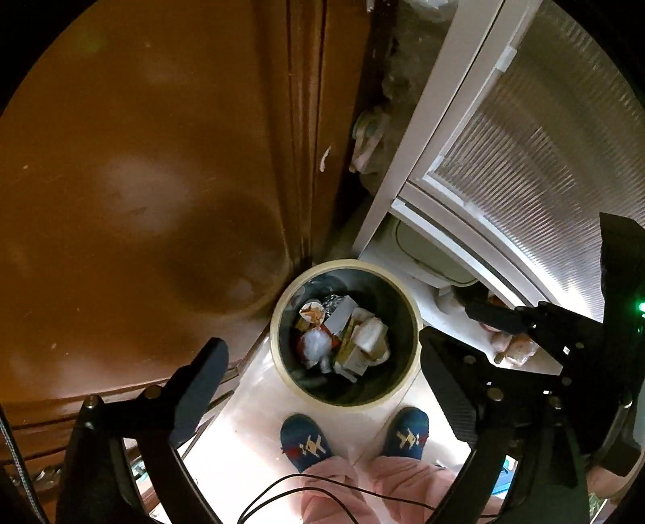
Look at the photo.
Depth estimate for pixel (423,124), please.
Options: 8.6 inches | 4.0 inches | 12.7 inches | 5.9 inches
5.9 inches
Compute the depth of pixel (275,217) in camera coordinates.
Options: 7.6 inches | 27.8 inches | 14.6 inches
7.6 inches
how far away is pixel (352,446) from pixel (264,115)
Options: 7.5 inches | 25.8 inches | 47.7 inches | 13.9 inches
25.8 inches
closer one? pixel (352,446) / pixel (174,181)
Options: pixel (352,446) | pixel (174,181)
pixel (174,181)
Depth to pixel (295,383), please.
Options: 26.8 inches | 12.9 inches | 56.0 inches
12.9 inches
